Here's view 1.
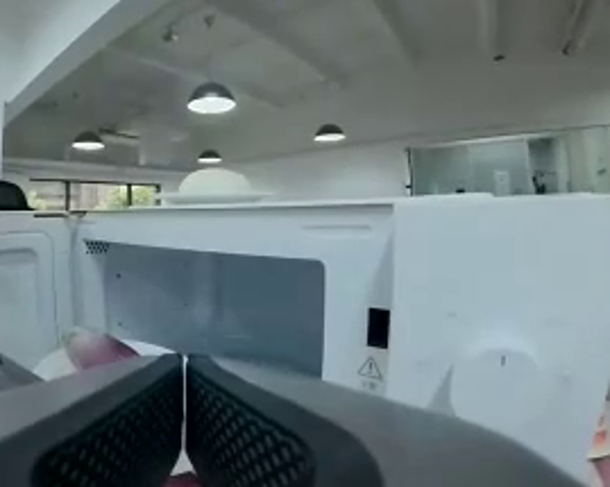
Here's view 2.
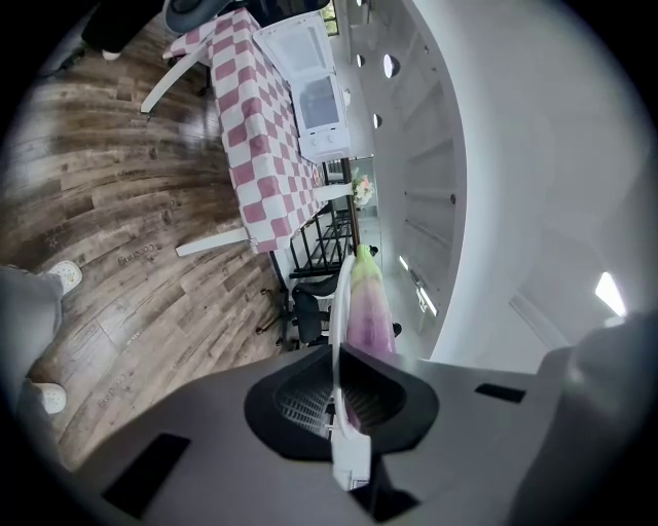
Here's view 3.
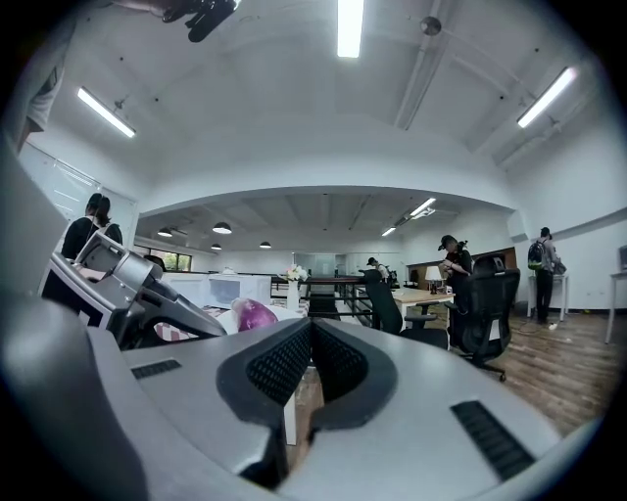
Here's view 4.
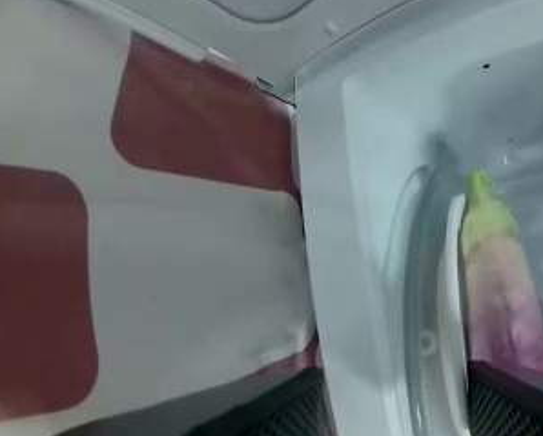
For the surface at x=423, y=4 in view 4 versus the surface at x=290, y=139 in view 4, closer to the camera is the surface at x=423, y=4 in view 4.
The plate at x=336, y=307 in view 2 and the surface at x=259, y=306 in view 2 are 1.5 m apart.
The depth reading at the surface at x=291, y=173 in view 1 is 5.3 m.
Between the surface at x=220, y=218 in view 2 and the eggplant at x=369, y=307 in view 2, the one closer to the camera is the eggplant at x=369, y=307 in view 2.
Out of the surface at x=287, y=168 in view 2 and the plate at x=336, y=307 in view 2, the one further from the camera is the surface at x=287, y=168 in view 2.
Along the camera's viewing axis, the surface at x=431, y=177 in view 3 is 1.7 m out.
